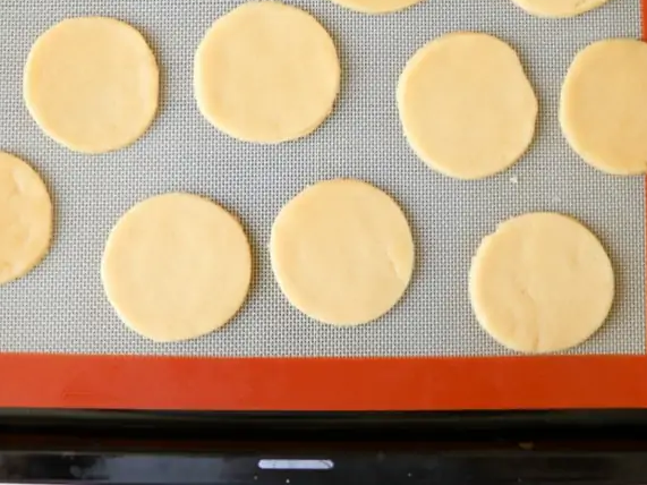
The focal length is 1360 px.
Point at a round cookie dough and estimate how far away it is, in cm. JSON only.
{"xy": [176, 267], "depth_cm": 67.7}
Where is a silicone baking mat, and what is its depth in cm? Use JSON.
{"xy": [271, 176], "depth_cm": 68.5}
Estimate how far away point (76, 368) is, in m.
0.672
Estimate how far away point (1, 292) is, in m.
0.676
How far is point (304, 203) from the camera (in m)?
0.678
